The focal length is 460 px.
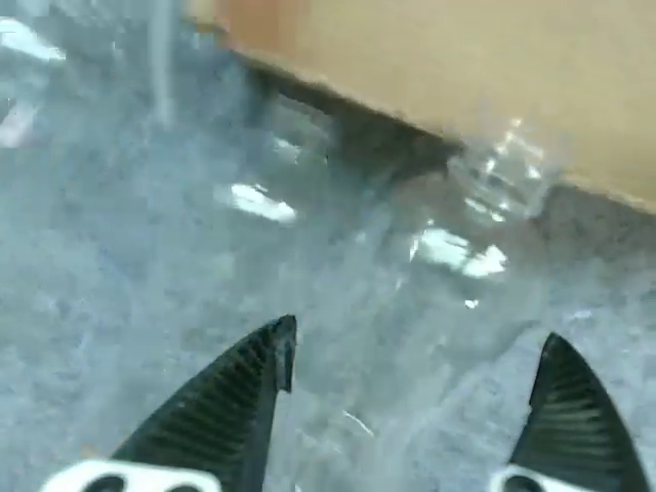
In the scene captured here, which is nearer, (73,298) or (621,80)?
(621,80)

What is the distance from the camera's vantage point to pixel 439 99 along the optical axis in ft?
0.427

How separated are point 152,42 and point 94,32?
0.019m

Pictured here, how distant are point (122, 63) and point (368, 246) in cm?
9.3

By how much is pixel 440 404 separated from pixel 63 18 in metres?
0.167

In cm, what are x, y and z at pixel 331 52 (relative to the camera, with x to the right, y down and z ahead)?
(-0.2, -5.5, 13.1)

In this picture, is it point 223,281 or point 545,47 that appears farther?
point 223,281

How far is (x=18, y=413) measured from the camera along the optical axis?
6.63 inches

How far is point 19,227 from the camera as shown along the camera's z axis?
6.09 inches

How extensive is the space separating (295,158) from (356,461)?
10.1 cm

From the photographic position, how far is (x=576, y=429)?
0.265 ft

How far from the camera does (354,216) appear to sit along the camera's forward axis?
0.140m

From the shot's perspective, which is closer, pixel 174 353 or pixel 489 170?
pixel 489 170

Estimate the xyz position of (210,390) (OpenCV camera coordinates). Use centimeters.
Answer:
(-2.7, 3.0, 9.7)

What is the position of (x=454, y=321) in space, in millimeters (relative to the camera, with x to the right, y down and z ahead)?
(36, 23, 142)

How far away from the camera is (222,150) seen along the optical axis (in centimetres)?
14.1

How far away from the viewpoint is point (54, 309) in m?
0.158

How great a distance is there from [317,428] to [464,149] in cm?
10.1

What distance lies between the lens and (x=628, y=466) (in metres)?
0.073

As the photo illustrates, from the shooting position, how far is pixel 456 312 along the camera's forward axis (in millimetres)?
141
